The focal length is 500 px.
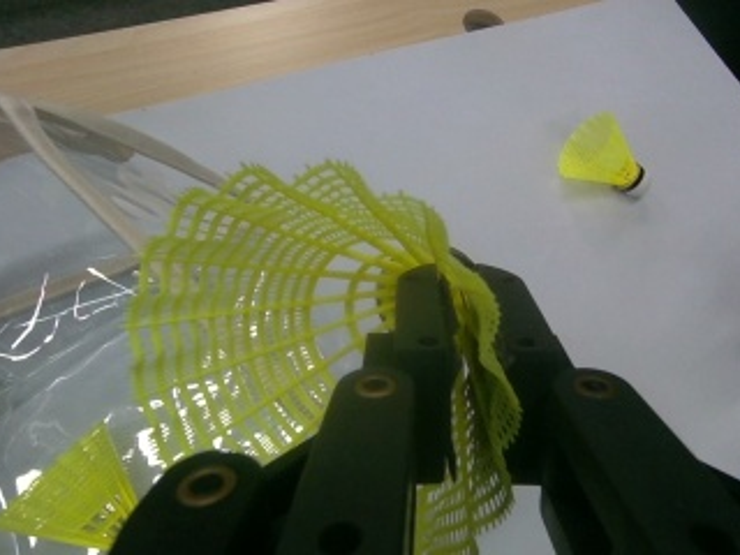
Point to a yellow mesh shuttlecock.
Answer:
[264, 313]

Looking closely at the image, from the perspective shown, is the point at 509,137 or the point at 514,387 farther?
the point at 509,137

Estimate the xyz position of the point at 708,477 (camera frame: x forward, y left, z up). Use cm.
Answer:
(5.1, -3.7, -2.2)

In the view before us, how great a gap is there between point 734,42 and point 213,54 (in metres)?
0.591

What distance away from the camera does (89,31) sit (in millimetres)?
1206

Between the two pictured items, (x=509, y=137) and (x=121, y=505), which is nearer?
(x=121, y=505)

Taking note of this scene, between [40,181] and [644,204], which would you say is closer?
[40,181]

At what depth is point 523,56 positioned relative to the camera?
49.6 centimetres

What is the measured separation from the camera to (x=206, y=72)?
1.458 feet

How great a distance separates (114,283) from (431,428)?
1.052 feet

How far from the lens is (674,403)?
0.386 metres

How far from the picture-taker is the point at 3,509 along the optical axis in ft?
0.926

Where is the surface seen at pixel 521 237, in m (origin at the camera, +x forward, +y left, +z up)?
(0.418, -0.129, 0.034)

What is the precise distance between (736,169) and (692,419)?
0.277m

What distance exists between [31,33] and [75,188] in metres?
1.315

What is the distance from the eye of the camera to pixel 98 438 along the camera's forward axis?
0.949 ft

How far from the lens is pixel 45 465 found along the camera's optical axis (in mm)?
309

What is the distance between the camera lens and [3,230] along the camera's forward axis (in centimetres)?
34.4
